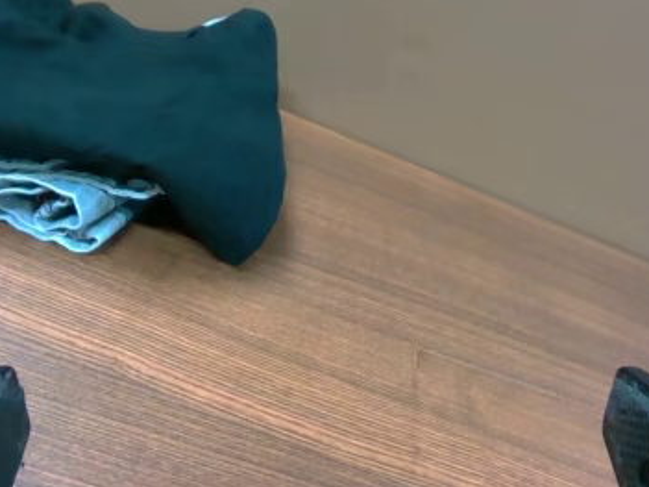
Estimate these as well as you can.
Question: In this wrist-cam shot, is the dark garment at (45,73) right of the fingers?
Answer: nope

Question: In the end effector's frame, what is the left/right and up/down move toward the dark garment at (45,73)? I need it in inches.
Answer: 6.7 in left, 1.1 in down

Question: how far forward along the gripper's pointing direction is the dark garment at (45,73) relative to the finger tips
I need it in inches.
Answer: 11.4 in

